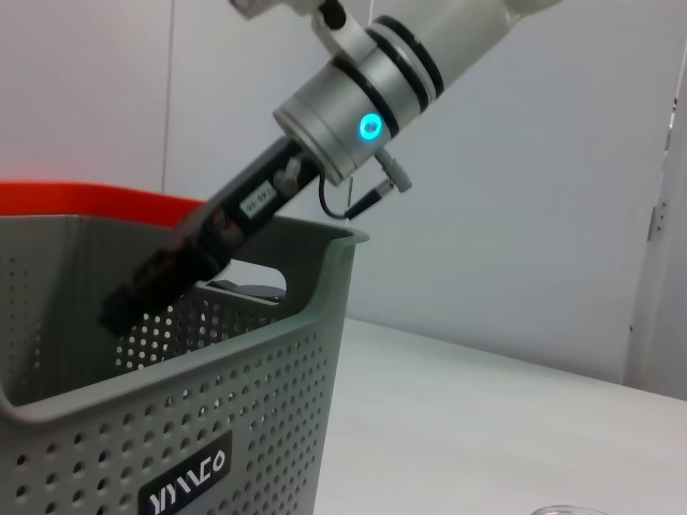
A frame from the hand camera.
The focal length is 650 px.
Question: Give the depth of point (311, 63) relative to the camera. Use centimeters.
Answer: About 77.8 cm.

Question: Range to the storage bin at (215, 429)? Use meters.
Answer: About 0.282 m.

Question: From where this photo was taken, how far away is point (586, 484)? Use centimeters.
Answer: About 53.6 cm.

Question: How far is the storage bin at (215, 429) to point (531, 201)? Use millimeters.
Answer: About 666 mm.

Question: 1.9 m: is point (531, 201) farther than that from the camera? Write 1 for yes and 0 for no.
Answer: 0

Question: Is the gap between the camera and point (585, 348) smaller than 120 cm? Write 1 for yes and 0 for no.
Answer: 1

